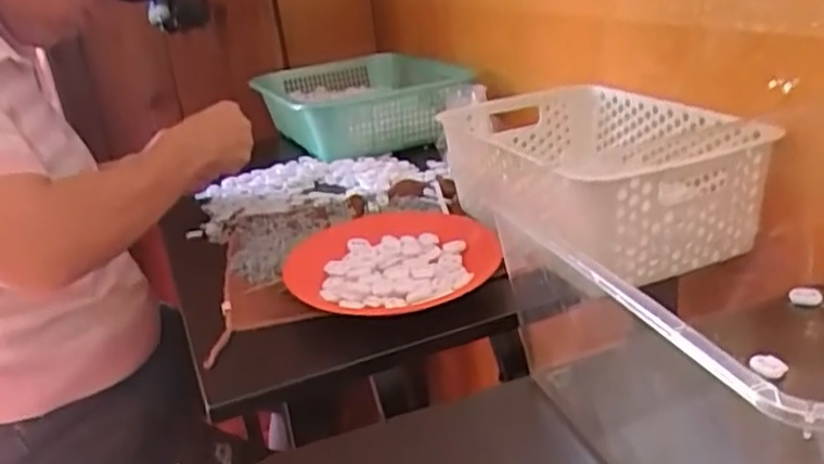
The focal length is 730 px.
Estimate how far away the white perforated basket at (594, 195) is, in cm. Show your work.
Edge pixels: (438, 119), (763, 195)
Real size ≈ 33.7 cm
Apparent size = sqrt((763 - 438)^2 + (195 - 119)^2) = 334 px
Distance from the camera = focal length * real size / apparent size = 730 * 33.7 / 334 = 73.7 cm
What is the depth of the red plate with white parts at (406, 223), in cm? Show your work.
Edge pixels: (282, 279), (501, 247)
Real size ≈ 20.5 cm
Apparent size = sqrt((501 - 282)^2 + (279 - 247)^2) = 221 px
Distance from the camera = focal length * real size / apparent size = 730 * 20.5 / 221 = 67.7 cm
